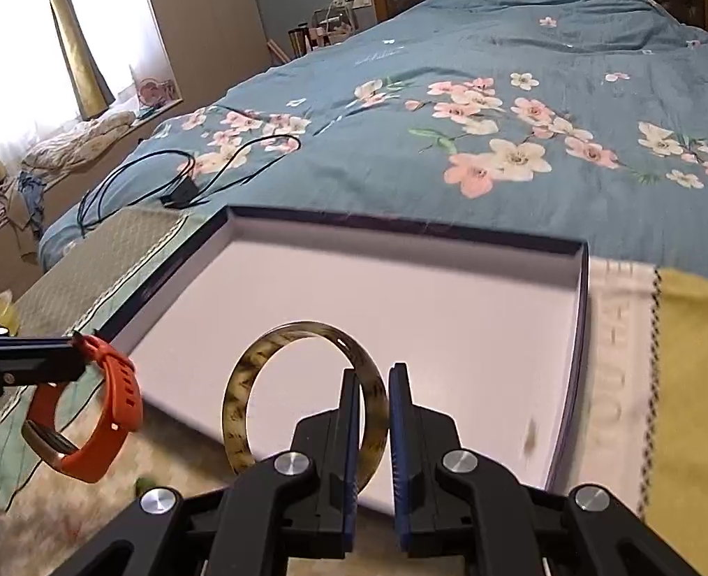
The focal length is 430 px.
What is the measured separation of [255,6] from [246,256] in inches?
113.68

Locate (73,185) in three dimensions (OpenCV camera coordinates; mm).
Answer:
(-1432, -506, 1800)

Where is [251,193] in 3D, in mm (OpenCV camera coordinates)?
(-147, -133, 589)

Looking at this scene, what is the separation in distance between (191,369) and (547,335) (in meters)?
0.23

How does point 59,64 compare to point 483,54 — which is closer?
point 483,54

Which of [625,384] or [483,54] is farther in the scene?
[483,54]

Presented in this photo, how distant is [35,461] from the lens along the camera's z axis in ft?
0.76

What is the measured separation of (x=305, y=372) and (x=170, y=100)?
256.2 cm

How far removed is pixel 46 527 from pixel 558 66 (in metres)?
1.15

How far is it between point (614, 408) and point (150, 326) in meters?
0.32

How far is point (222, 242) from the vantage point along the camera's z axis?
37.4 centimetres

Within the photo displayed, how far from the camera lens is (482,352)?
0.23 meters

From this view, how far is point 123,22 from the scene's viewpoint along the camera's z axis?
1998 mm

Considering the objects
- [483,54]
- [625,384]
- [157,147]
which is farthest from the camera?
[157,147]

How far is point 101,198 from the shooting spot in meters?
0.88

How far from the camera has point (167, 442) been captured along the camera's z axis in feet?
0.76

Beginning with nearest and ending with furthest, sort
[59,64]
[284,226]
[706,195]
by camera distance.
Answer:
[284,226] < [706,195] < [59,64]

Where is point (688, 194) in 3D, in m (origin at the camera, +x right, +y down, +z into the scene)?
(0.430, -0.118, 0.421)

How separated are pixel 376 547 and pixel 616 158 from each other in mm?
594

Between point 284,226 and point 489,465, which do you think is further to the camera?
point 284,226

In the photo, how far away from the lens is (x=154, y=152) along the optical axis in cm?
92.2

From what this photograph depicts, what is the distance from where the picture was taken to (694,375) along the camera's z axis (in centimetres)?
18.1

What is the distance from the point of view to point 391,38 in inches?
54.29
